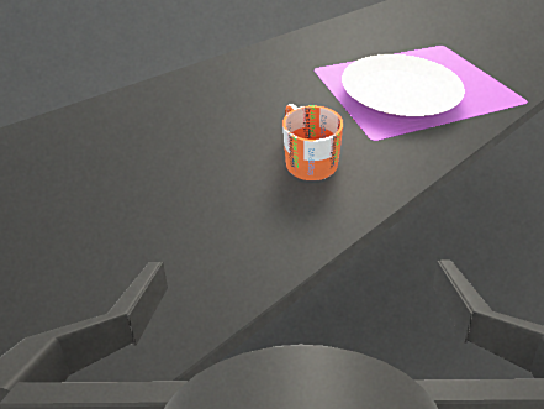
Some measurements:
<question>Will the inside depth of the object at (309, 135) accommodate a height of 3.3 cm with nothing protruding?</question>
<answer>Yes.</answer>
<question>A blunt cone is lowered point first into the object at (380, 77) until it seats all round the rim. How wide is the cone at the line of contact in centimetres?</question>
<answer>20.8 cm.</answer>
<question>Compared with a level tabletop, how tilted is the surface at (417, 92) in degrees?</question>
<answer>0°.</answer>
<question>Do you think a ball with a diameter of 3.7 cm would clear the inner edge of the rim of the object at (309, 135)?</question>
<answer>Yes.</answer>
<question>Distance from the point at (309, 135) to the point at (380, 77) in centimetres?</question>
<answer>24.3 cm.</answer>
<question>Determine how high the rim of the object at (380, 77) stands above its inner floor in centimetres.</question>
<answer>1.9 cm.</answer>
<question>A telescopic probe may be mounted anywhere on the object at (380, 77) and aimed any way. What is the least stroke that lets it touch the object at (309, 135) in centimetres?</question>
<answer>10.1 cm.</answer>
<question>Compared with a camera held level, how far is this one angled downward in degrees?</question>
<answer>49°.</answer>
